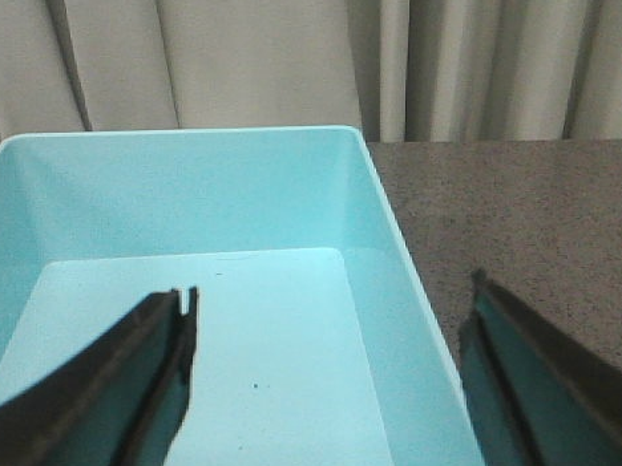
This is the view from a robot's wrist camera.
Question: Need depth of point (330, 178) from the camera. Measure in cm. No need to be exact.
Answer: 47 centimetres

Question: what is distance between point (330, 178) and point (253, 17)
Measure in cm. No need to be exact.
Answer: 22 centimetres

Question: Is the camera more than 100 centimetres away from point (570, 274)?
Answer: No

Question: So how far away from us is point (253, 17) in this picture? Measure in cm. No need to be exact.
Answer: 61 centimetres

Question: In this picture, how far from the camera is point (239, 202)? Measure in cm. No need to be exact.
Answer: 48 centimetres

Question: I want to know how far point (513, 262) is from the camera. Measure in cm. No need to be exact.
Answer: 50 centimetres

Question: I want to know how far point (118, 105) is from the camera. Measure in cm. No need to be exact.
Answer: 63 centimetres

